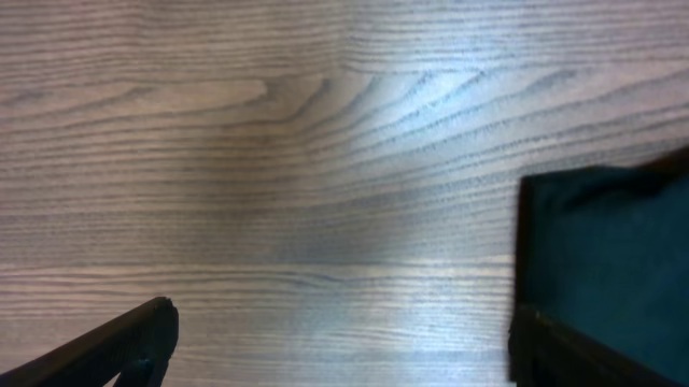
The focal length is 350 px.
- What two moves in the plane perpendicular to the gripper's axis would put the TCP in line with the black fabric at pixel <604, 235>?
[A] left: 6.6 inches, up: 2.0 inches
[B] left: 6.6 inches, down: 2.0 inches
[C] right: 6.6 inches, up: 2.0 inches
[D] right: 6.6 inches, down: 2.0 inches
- D
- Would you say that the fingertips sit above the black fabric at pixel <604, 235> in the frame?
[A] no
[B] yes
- A
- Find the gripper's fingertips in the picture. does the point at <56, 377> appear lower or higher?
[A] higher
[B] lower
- B
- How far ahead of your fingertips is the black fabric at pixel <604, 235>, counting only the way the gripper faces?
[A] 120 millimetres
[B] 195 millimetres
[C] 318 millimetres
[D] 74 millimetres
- A
